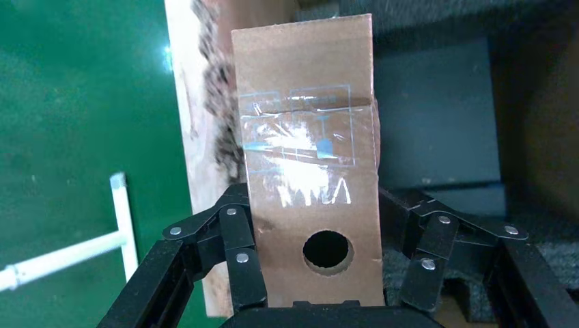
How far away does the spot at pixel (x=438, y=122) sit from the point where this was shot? 376 mm
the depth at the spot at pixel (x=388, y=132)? 393 mm
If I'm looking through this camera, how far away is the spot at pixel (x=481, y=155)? 367 mm
